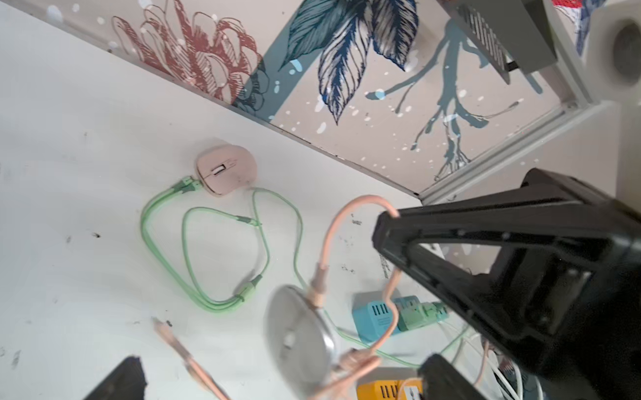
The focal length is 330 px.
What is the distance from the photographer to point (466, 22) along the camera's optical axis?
403 millimetres

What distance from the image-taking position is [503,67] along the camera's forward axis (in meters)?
0.49

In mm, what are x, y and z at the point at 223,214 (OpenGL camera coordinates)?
(-130, -17, -427)

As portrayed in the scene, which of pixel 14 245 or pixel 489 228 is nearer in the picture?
pixel 489 228

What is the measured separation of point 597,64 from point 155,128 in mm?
425

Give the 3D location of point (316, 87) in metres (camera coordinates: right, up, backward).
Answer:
(-0.012, 0.201, -0.622)

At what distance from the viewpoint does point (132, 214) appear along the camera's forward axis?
0.34 m

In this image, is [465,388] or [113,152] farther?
[113,152]

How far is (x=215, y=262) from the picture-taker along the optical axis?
38.5 cm

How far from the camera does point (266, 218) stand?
1.588 ft

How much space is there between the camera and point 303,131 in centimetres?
69.9

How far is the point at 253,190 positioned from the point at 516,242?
39.5cm

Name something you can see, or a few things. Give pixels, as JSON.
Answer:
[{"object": "pink cable", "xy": [331, 234]}, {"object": "plug", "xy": [318, 286]}]

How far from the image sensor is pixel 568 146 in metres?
0.82

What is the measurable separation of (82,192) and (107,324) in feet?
0.41

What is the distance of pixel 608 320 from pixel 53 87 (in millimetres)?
476

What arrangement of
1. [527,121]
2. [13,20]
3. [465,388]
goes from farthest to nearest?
1. [527,121]
2. [13,20]
3. [465,388]

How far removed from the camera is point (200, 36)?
48.1cm
